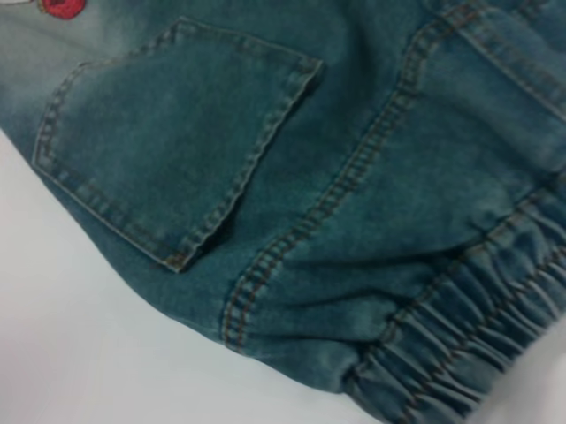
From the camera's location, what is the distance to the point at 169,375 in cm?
24.5

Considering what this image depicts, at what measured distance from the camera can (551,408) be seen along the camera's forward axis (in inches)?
7.91

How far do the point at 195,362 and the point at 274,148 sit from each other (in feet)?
0.337

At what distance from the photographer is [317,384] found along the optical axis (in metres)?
0.219

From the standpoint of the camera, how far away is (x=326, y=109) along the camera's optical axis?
23.1 centimetres

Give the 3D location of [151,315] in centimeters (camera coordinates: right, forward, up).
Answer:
(-6.5, 25.5, -4.9)

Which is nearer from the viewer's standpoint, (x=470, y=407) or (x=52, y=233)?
(x=470, y=407)

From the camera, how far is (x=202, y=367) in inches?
9.49

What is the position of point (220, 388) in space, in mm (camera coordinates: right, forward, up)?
(-30, 237, -77)

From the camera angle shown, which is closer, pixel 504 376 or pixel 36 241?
pixel 504 376

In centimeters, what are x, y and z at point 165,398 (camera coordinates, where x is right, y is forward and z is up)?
(-5.5, 24.3, -8.4)

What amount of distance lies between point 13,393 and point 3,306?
4.5 centimetres

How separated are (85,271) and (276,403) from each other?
0.118 meters

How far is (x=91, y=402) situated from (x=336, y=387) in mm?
118

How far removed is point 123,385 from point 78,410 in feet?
0.085

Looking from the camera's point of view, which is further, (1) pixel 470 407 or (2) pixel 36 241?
(2) pixel 36 241

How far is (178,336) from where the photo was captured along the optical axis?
24.8cm

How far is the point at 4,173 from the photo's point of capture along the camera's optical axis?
0.304 metres

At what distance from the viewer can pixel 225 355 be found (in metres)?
0.239

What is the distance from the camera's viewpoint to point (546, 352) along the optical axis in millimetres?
206

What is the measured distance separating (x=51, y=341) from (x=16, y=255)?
2.08 inches
